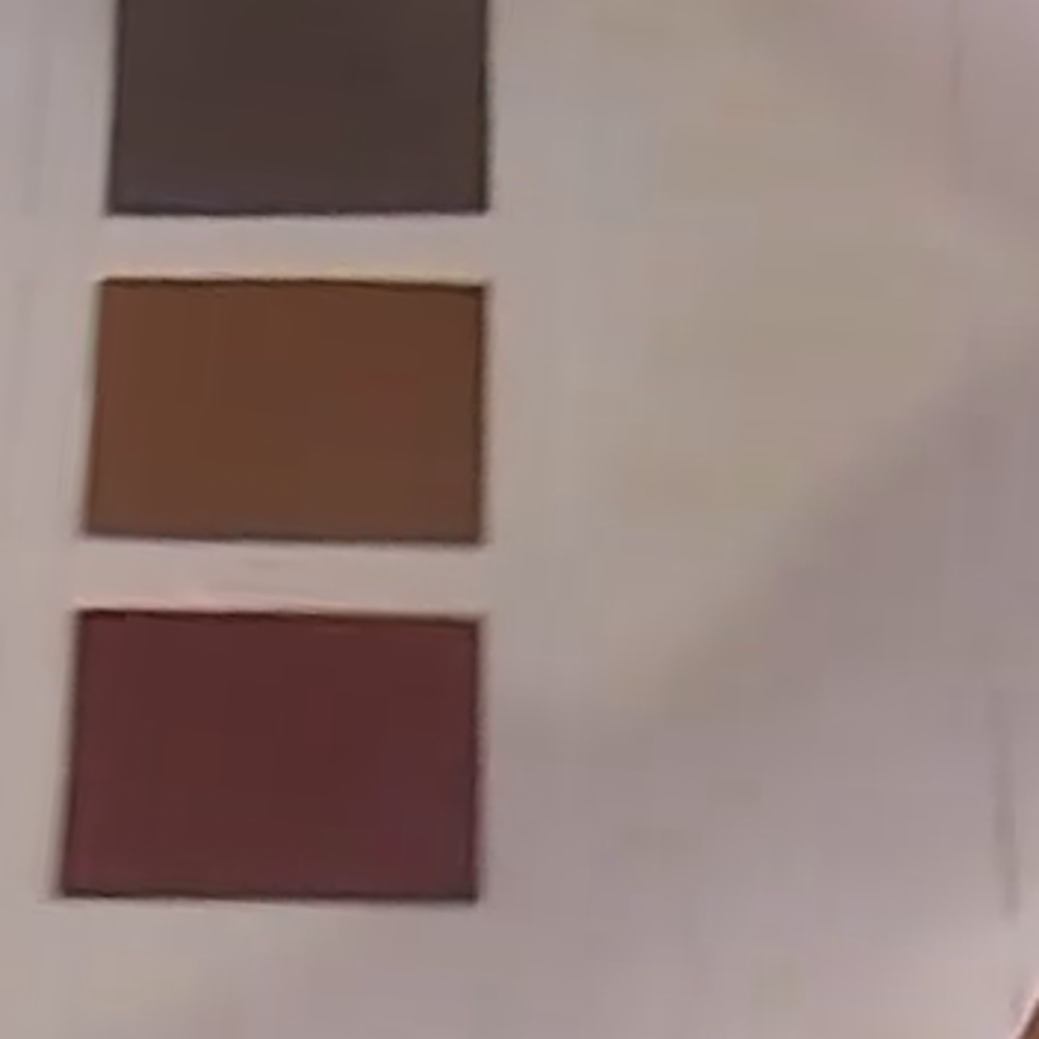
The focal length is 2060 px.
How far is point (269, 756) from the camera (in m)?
0.333
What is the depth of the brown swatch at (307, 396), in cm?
35.1
